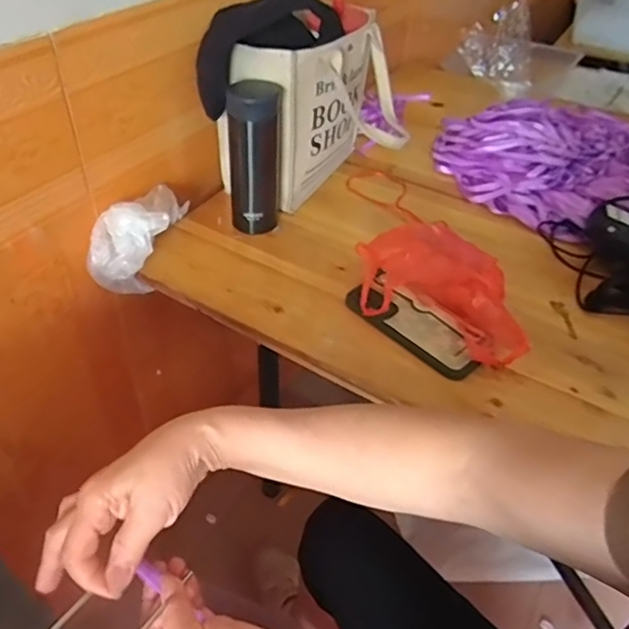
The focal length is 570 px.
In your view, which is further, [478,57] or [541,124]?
[478,57]

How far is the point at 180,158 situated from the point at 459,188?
428 mm

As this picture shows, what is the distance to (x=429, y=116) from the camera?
108.0 cm

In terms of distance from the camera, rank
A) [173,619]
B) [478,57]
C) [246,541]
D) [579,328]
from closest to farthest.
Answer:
[173,619] < [579,328] < [478,57] < [246,541]

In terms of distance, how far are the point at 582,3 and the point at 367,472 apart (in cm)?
236.8

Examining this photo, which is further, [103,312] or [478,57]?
[478,57]

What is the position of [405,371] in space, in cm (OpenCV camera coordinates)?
(9.4, 5.8, 60.7)

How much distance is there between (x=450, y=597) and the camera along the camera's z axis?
69.5 centimetres

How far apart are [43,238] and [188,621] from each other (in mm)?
464

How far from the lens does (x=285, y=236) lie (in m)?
0.78

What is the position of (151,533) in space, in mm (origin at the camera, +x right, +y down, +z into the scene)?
(-113, 151, 395)

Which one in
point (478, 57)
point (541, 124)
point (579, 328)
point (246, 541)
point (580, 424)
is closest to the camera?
point (580, 424)

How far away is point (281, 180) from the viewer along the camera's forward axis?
0.77m

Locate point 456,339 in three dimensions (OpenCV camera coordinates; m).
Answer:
(0.152, 0.026, 0.627)

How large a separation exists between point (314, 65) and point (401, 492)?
51.5cm

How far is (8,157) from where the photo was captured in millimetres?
563

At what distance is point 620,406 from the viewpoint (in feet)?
1.96

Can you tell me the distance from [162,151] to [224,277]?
10.29 inches

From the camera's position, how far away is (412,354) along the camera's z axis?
625 mm

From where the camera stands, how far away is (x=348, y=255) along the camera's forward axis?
748 mm

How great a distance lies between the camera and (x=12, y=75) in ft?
1.76

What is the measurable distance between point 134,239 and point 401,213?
1.238ft

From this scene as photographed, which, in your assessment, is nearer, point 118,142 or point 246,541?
point 118,142
